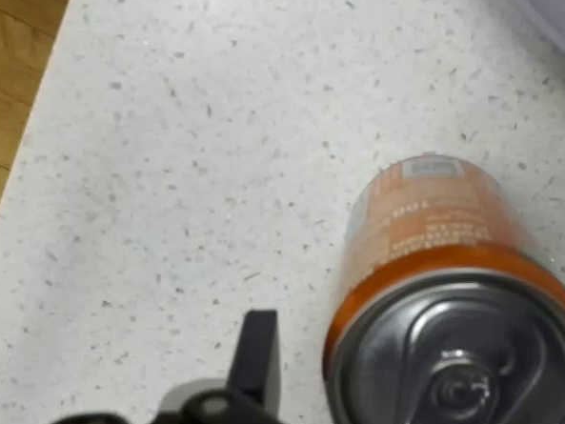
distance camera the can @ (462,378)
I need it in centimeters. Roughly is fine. About 13 cm.
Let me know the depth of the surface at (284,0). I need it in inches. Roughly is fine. That's 8 in.
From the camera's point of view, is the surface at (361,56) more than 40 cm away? no
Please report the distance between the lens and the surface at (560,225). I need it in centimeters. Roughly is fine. Around 22 cm.
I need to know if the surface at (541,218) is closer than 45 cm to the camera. yes
